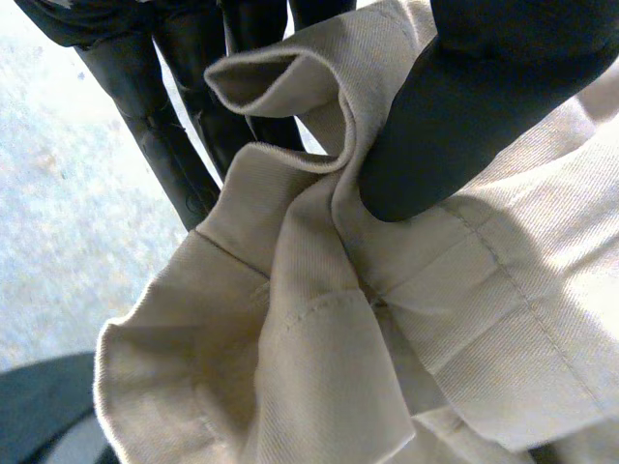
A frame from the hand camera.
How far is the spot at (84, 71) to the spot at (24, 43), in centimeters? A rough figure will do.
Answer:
8
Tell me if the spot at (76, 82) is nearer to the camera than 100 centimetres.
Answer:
yes
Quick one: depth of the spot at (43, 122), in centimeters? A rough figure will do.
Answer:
57
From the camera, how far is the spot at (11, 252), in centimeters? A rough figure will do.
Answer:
57
